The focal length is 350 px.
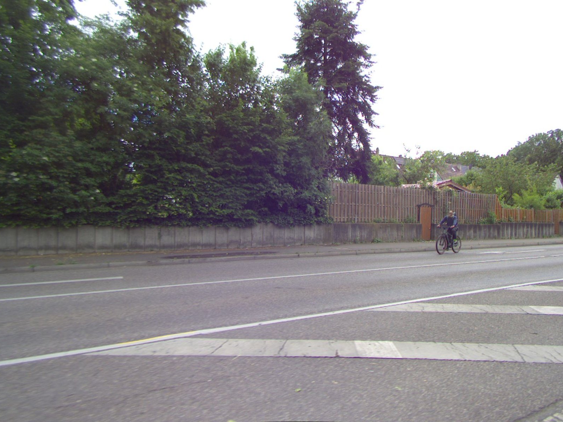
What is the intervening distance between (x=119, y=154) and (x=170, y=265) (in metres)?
4.28

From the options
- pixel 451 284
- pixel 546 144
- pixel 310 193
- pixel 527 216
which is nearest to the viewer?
pixel 451 284

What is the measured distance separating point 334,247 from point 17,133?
1020 centimetres

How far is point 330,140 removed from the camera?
1651cm

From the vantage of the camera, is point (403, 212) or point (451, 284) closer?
point (451, 284)

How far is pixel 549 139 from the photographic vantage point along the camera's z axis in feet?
251

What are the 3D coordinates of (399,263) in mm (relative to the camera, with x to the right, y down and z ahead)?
(3549, 1501, 10164)

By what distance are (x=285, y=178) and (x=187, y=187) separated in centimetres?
635

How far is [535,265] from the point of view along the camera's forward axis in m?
9.88

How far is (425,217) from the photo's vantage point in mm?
18978

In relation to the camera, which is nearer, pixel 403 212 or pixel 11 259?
pixel 11 259

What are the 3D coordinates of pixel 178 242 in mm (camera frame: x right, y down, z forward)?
(-3702, 1104, 12819)

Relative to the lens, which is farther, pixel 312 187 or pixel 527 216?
pixel 527 216

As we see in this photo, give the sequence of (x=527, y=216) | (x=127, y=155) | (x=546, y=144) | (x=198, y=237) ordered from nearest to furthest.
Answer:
(x=127, y=155), (x=198, y=237), (x=527, y=216), (x=546, y=144)

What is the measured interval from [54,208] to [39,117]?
254 cm

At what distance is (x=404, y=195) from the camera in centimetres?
1832

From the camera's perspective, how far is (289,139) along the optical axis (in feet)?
46.1

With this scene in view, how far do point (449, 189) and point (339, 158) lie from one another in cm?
802

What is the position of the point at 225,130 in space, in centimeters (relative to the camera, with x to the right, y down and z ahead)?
(-216, -301, 1369)

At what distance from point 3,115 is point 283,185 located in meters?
8.88

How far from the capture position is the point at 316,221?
1539cm

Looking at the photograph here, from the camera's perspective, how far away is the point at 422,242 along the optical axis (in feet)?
51.9

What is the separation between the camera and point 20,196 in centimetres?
1035
